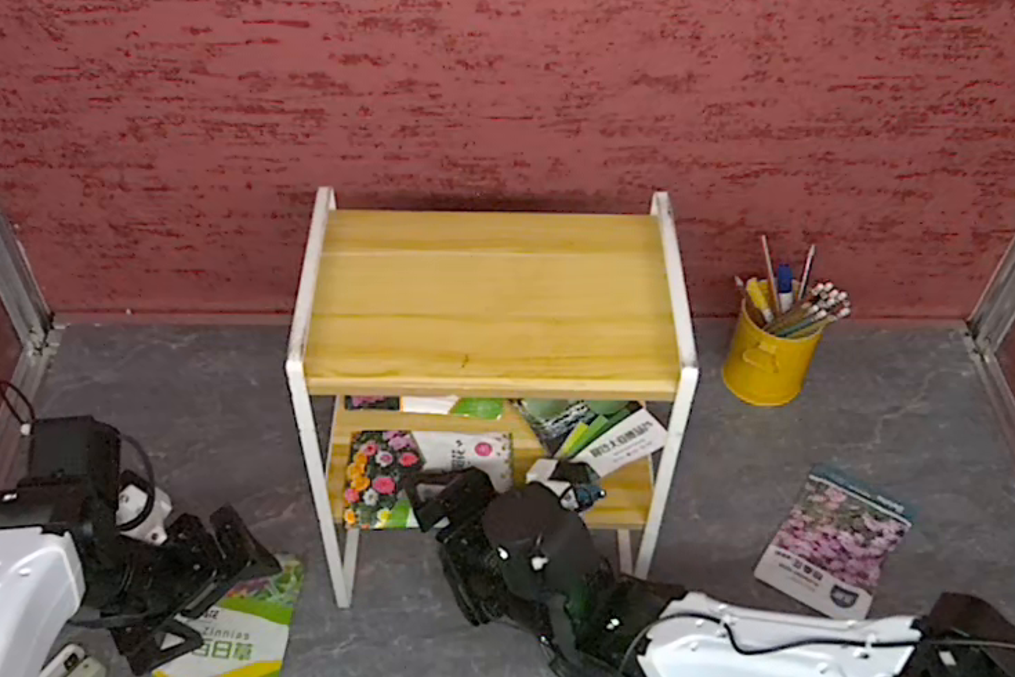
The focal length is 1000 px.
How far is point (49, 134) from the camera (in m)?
1.070
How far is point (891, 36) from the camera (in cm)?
97.7
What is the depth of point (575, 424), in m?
0.925
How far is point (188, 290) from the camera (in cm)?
123.9
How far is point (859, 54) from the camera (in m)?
0.989
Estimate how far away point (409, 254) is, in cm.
81.9
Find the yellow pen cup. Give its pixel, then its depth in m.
(772, 355), 1.088 m
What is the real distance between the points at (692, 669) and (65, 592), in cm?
38.1
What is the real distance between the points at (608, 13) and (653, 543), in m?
0.502
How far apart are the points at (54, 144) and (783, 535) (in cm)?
88.1
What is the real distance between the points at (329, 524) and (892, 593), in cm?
57.1
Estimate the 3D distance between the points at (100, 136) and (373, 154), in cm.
29.1
